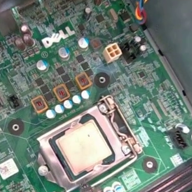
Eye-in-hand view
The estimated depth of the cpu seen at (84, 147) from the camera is 17 cm.
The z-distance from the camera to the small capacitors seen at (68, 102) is 17 cm.
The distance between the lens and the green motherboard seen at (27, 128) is 17 cm.
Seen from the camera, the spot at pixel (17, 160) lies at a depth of 17 cm.
